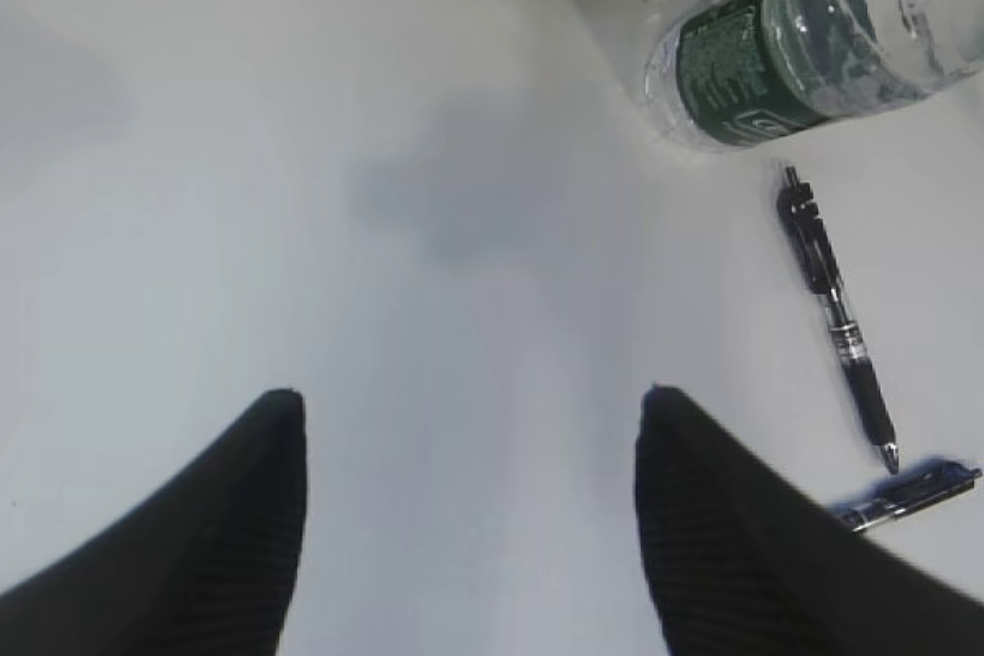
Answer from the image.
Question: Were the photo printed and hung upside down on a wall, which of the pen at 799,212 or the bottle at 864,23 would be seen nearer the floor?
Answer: The bottle.

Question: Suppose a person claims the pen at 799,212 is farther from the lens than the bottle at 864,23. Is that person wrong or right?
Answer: Right.

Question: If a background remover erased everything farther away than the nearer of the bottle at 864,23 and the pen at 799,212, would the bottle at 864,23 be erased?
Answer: No.

